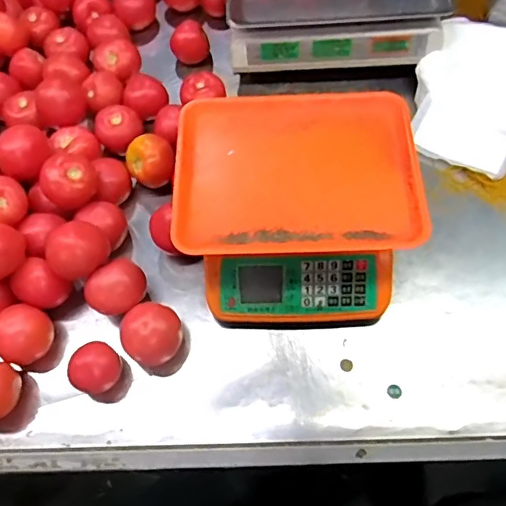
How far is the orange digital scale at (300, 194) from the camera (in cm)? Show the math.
Edge pixels: (172, 211), (429, 211)
Physical size ≈ 34.2 cm
Size in the image = 429 - 172 = 257 px
Focal length ≈ 490 px
Distance from the camera = focal length · physical size / size in the image = 490 · 34.2 / 257 = 65.2 cm
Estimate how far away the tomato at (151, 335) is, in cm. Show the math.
Edge pixels: (151, 301), (151, 369)
Physical size ≈ 8.7 cm
Size in the image = 369 - 301 = 68 px
Distance from the camera = focal length · physical size / size in the image = 490 · 8.7 / 68 = 62.7 cm
